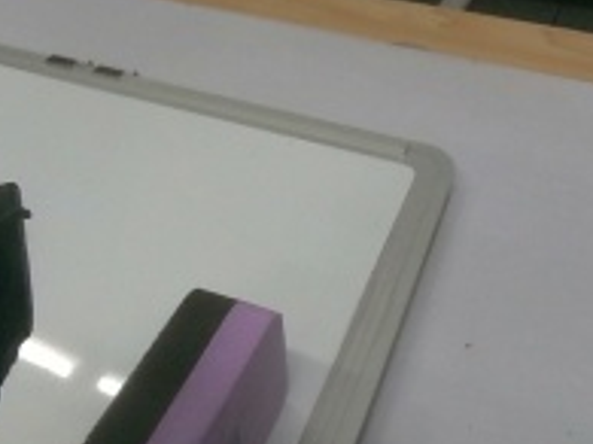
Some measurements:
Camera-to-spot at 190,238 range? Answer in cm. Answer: Seen from the camera, the spot at 190,238 lies at a depth of 28.4 cm.
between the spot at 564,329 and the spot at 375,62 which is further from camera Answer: Seen from the camera, of the spot at 564,329 and the spot at 375,62 the further one is the spot at 375,62.
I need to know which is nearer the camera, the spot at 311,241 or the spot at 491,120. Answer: Between the spot at 491,120 and the spot at 311,241, the nearer to the camera turns out to be the spot at 311,241.
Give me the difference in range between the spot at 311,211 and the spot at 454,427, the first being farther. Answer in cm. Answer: In this image, the spot at 311,211 is behind the spot at 454,427 by roughly 6.3 cm.
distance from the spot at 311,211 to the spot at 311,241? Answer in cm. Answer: From the spot at 311,211 to the spot at 311,241 it is 1.8 cm.
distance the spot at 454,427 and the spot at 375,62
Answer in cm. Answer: The estimated distance from the spot at 375,62 to the spot at 454,427 is 23.4 cm.
